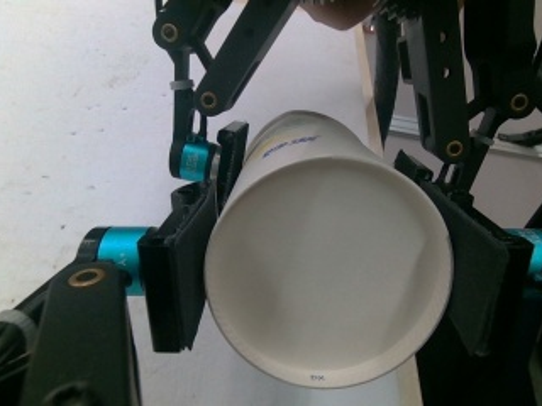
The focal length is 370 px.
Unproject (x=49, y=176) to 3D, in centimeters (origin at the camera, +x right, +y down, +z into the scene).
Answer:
(-14.7, -1.8, 25.0)

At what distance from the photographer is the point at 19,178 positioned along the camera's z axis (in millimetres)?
247

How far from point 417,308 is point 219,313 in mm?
44

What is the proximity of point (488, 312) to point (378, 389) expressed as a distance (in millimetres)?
135

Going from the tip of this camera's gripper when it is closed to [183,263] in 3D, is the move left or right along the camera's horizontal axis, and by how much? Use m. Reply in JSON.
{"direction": "left", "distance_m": 0.032}

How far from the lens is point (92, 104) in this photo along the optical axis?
29.5 cm

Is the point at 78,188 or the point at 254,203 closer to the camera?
the point at 254,203

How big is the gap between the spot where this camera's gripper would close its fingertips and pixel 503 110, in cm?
7.2

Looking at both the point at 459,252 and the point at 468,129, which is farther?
the point at 468,129

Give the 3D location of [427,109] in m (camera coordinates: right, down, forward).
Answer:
(0.052, -0.031, 0.119)

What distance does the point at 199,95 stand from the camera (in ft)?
0.38

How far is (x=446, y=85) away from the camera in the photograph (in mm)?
110

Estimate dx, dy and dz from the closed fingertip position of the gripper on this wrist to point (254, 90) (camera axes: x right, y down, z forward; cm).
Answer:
(-2.8, -10.5, 20.7)

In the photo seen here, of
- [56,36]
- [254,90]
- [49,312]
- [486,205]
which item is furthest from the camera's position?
[486,205]

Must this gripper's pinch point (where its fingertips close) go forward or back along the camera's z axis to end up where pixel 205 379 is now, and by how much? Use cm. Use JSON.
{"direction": "forward", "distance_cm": 6.9}

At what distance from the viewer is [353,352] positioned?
0.08 metres

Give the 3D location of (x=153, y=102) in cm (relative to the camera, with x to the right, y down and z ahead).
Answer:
(-9.5, -8.2, 30.1)

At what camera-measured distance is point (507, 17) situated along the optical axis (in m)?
0.10

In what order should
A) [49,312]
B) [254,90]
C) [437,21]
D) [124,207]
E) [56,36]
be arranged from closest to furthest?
[49,312] < [437,21] < [124,207] < [254,90] < [56,36]

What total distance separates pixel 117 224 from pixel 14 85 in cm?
17.0

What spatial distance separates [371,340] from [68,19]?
16.44 inches

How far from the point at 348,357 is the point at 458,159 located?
75 millimetres

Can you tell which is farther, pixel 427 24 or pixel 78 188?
pixel 78 188

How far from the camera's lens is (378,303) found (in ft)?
0.26

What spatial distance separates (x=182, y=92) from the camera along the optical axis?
122 mm

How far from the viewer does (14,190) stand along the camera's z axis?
0.24 metres

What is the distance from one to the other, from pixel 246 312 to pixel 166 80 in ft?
0.93
